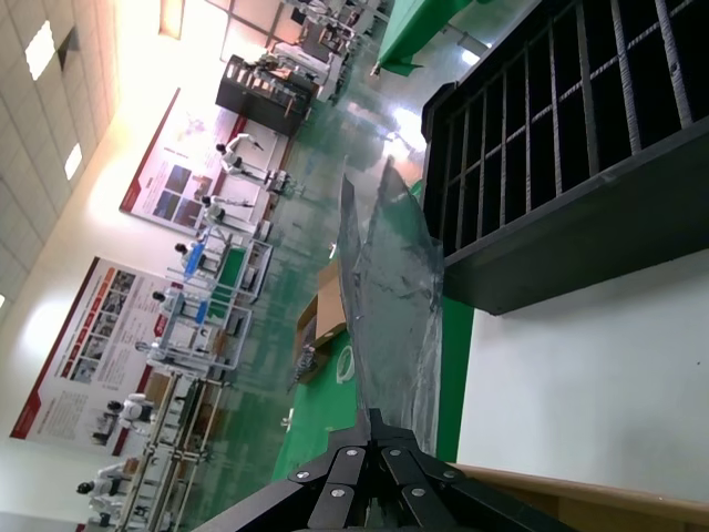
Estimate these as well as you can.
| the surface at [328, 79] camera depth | 6.03m |
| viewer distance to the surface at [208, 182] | 7.89m |
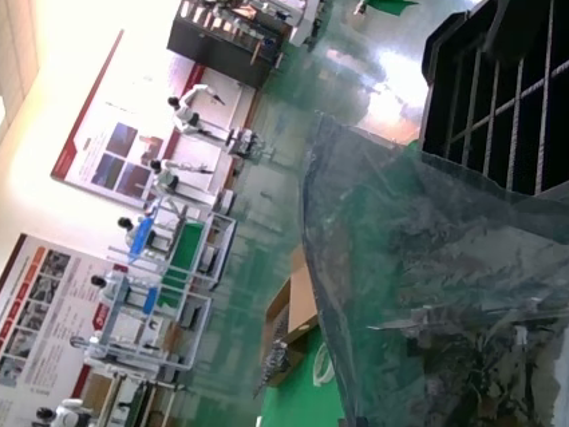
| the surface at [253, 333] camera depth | 4.70m |
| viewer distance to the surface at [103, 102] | 8.11m |
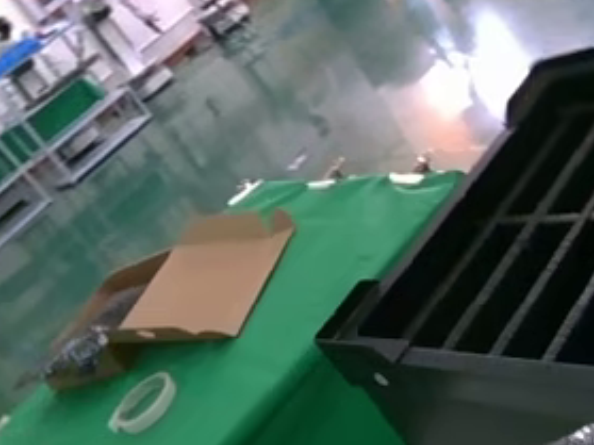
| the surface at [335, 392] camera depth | 0.96m |
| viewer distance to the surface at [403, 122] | 3.47m |
